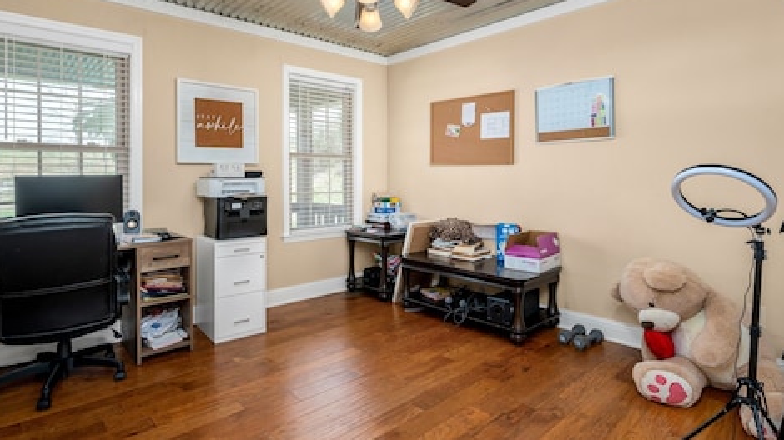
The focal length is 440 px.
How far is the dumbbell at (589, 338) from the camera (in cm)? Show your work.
Endpoints: (571, 343), (604, 334)
Real span ≈ 24.3 cm
Span in pixels = √((604 - 571)² + (343 - 334)²) = 34 px
Distance = focal length · real span / span in pixels = 440 · 24.3 / 34 = 314.5 cm
